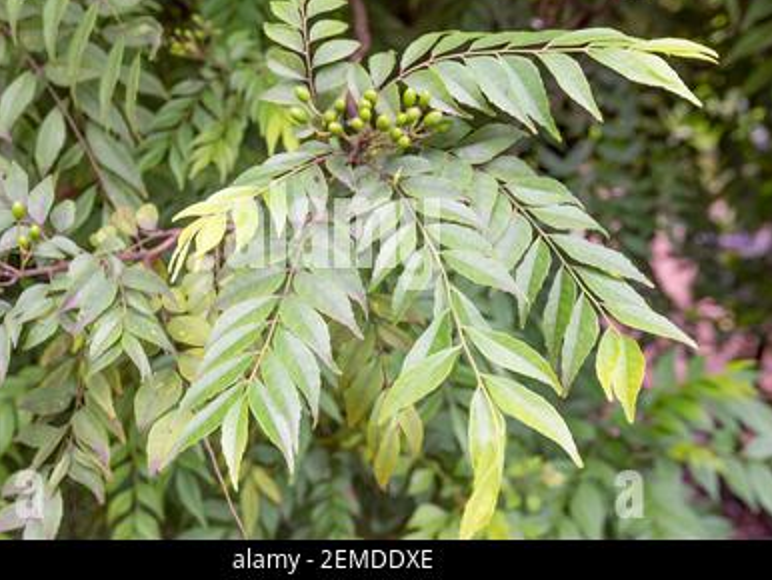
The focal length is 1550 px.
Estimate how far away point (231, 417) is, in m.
0.57
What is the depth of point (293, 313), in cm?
58.6
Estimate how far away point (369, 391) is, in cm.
69.7
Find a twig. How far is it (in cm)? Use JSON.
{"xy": [65, 265], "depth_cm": 66.9}
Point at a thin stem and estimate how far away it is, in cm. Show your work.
Position in the image: (445, 285)
Edges: (393, 183), (483, 385)
Span in the image = sqrt((483 - 393)^2 + (385 - 183)^2) = 221 px
True span ≈ 8.3 cm
Distance = focal length * true span / span in the image = 1550 * 8.3 / 221 = 58.2 cm
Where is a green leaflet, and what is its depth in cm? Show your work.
Position in the image: (483, 463)
Edges: (479, 531), (485, 391)
Span in the image = sqrt((485 - 479)^2 + (531 - 391)^2) = 140 px
True span ≈ 4.9 cm
Distance = focal length * true span / span in the image = 1550 * 4.9 / 140 = 54.3 cm
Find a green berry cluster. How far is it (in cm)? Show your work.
Position in the image: (371, 117)
Edges: (291, 113), (447, 123)
Span in the image = sqrt((447 - 291)^2 + (123 - 113)^2) = 156 px
True span ≈ 6.4 cm
Distance = focal length * true span / span in the image = 1550 * 6.4 / 156 = 63.6 cm
